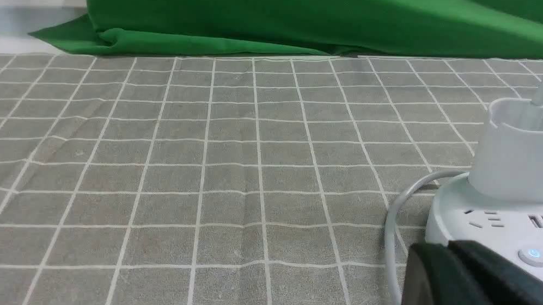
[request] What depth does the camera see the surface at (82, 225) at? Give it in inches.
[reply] Estimated at 14.2 in.
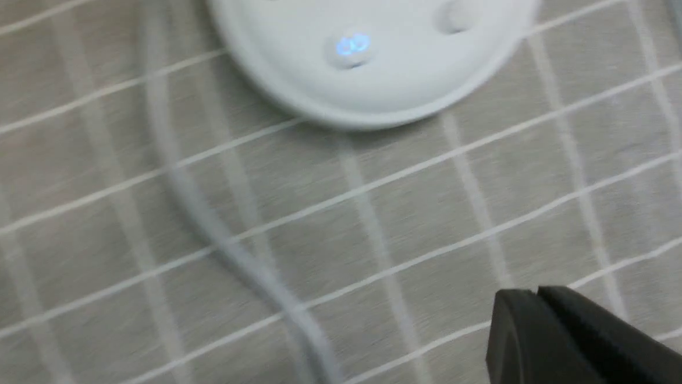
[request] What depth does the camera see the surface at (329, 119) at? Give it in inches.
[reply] Estimated at 8.5 in.
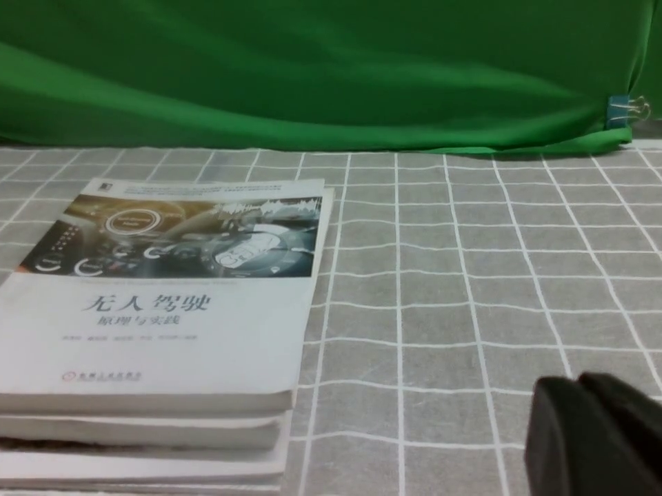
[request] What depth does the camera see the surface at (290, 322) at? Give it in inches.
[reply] Estimated at 14.7 in.
